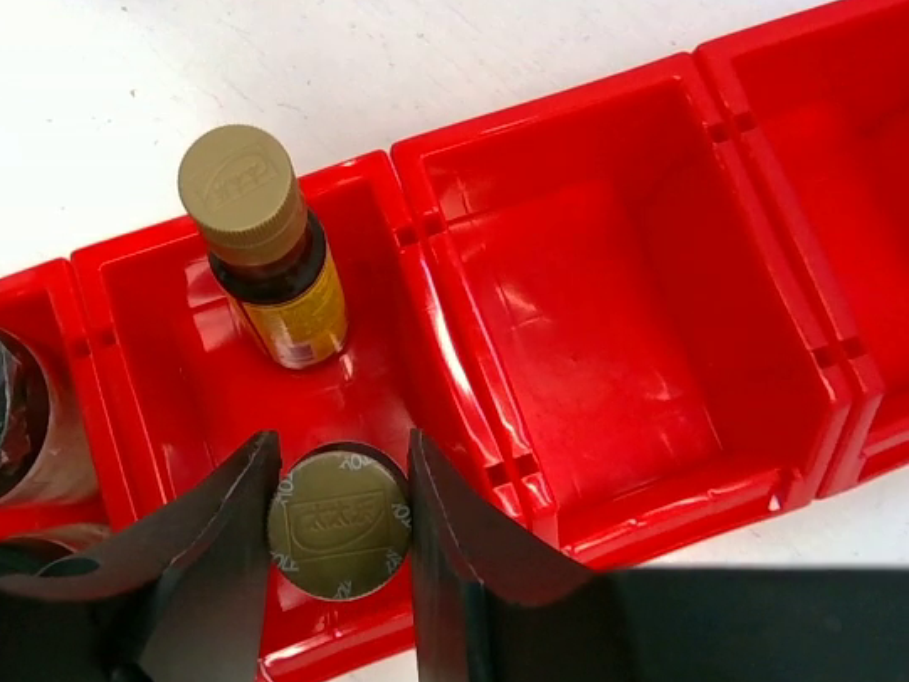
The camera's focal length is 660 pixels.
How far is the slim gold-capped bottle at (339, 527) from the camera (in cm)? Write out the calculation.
Actual size ≈ 2.9 cm
Edge pixels: (339, 444), (339, 600)
Size in pixels = 600 - 444 = 156 px
Depth = focal length × actual size / size in pixels = 660 × 2.9 / 156 = 12.3 cm
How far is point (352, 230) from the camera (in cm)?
25.7
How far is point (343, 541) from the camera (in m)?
0.121
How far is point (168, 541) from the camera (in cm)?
8.6
